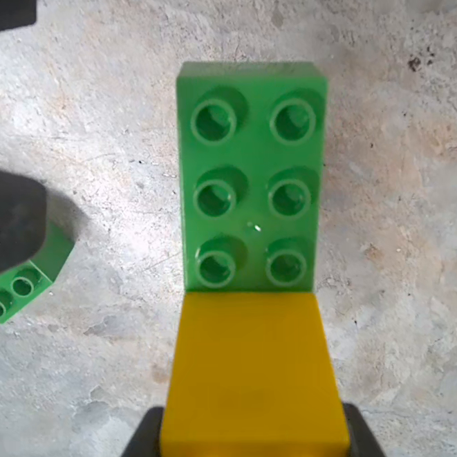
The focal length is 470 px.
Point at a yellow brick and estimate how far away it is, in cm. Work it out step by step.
Location: (256, 440)
Edges: (163, 422), (345, 422)
Size in the image = 345 − 163 = 182 px
Physical size ≈ 3.1 cm
Distance = focal length × physical size ÷ size in the image = 470 × 3.1 ÷ 182 = 8.0 cm
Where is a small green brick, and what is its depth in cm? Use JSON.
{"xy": [3, 294], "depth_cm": 19.0}
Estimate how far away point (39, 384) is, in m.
0.243
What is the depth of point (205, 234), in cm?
10.7
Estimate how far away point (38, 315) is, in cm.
22.8
